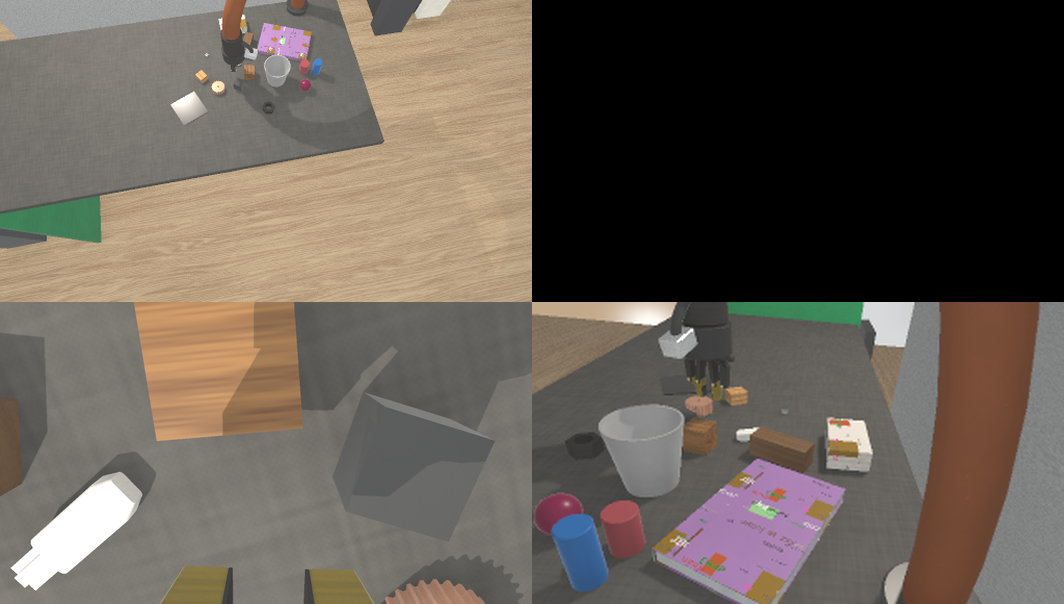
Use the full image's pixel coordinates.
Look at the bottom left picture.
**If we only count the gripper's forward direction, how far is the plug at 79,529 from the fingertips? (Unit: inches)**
1.8 in ahead.

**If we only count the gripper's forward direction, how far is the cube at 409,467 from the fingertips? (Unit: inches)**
1.1 in ahead.

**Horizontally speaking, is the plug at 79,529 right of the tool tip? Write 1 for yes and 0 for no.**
0

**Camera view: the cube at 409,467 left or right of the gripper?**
Looks like right.

